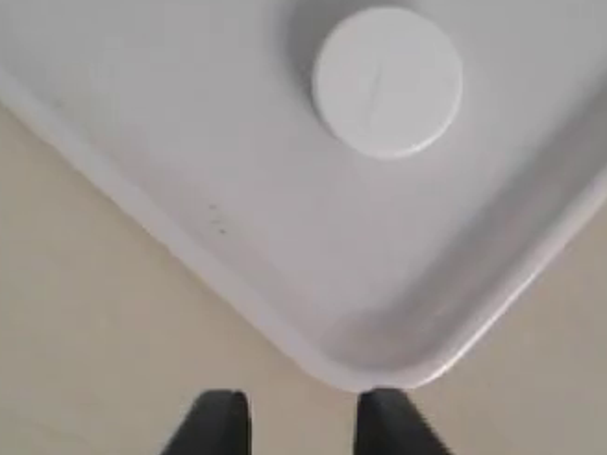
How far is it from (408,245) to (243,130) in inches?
2.24

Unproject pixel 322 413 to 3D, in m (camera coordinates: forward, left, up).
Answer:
(0.262, -0.006, -0.053)

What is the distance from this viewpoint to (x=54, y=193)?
0.259m

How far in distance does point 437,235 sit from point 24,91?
123 mm

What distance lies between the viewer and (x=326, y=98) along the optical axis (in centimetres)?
25.1

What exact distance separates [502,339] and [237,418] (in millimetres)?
166

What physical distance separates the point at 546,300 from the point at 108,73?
0.140m

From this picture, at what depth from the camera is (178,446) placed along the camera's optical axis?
0.100 meters

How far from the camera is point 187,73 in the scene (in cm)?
25.6

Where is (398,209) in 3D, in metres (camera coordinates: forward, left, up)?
(0.258, -0.027, 0.005)

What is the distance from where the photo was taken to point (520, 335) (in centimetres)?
26.1

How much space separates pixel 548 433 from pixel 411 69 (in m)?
0.110

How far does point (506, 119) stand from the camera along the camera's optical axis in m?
0.256

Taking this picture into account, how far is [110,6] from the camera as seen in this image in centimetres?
25.5

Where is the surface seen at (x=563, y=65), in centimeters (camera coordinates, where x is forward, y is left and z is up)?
(25.5, -7.3, 4.5)

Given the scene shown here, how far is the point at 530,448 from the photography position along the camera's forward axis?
26.2cm

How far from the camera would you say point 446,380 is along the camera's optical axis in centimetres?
26.2

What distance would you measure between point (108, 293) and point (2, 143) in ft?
0.170
